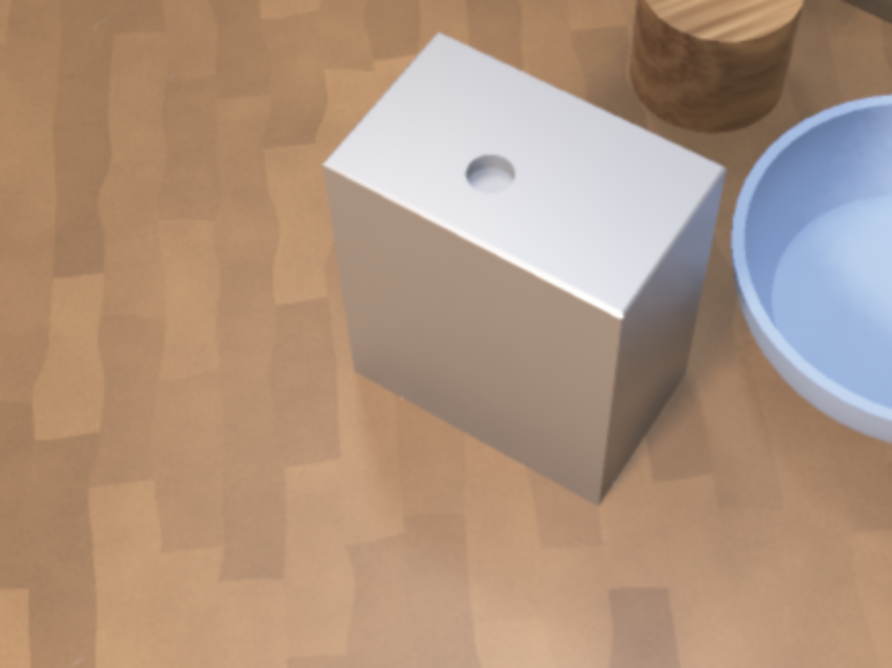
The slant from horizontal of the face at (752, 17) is 0°.
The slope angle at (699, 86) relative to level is 90°.
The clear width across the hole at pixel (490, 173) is 0.4 in.
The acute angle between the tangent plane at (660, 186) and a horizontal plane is 0°.
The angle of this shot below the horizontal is 58°.
